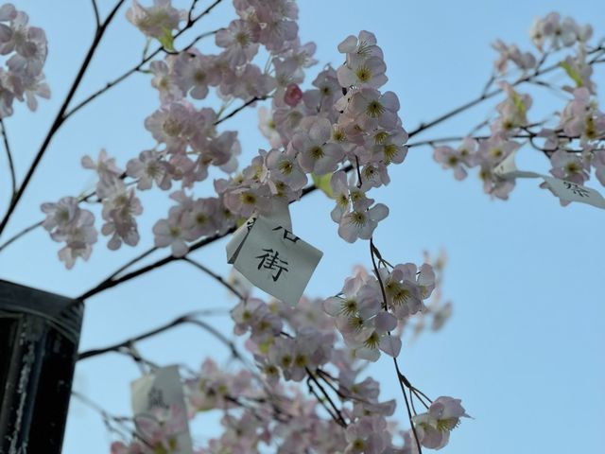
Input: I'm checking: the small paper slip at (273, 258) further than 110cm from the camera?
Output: no
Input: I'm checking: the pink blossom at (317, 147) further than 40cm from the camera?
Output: yes
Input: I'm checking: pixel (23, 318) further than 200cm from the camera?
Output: no
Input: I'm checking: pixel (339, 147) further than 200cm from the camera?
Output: no
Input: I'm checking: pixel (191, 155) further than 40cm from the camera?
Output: yes
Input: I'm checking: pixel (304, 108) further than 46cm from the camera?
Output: yes
